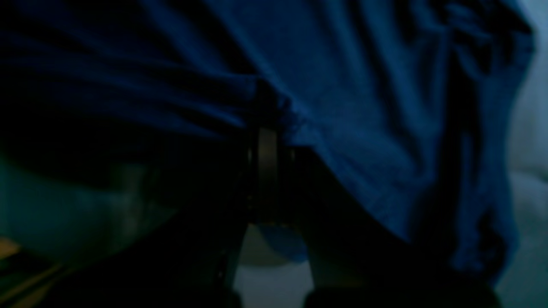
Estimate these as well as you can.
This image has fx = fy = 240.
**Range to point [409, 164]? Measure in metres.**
around 0.173 m

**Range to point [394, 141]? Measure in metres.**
around 0.172 m

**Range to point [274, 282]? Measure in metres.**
around 0.180 m

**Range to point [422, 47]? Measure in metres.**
around 0.175 m

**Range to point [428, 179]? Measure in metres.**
around 0.175 m

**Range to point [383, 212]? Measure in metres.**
around 0.172 m

